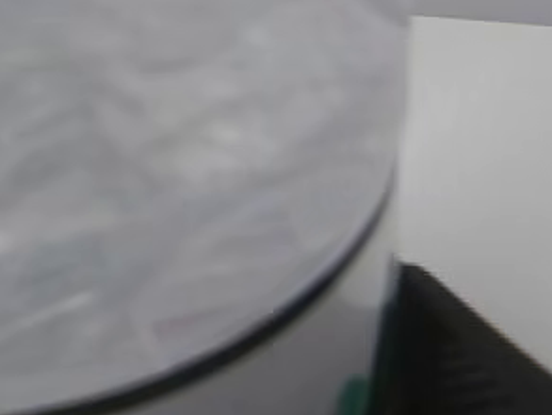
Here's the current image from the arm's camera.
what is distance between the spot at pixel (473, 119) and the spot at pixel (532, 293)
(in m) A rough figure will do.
0.08 m
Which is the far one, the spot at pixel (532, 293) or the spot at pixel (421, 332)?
the spot at pixel (532, 293)
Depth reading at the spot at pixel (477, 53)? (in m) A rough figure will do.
0.33 m
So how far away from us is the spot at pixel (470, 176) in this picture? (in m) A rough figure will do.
0.28 m
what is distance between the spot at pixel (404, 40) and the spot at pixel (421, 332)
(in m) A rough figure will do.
0.25 m
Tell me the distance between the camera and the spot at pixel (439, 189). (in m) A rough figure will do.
0.28 m
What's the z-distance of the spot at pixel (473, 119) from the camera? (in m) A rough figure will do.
0.30 m
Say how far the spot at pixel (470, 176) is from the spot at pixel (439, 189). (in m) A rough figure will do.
0.01 m
